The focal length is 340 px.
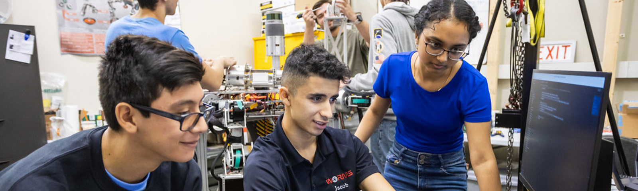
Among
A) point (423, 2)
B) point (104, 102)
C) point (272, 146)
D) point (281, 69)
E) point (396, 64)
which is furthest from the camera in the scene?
point (423, 2)

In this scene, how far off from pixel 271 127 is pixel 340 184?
1.13m

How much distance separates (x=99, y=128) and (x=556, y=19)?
3.56 m

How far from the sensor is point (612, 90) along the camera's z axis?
285cm

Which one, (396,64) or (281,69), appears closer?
(396,64)

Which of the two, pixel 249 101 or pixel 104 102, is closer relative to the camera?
pixel 104 102

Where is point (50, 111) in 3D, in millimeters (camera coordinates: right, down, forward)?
(-2435, 147, 3119)

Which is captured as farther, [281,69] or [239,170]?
[281,69]

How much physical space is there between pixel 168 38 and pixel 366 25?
1.49m

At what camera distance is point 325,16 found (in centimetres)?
241

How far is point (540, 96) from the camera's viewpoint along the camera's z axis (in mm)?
1017

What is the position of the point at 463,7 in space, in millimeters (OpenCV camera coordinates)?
(475, -291, 1130)

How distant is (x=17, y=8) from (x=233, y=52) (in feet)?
6.96

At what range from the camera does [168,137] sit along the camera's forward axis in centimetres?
86

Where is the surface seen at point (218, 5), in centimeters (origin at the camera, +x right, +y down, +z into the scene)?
(-126, -113, 430)

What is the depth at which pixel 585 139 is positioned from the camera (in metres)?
0.75

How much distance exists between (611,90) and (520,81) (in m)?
2.22

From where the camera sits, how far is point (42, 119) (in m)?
2.69

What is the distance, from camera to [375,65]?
77.6 inches

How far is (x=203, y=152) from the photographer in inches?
78.8

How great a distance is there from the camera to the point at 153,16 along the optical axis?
66.4 inches

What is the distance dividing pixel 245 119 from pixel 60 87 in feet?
7.93

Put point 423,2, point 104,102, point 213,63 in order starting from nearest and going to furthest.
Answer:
point 104,102, point 213,63, point 423,2
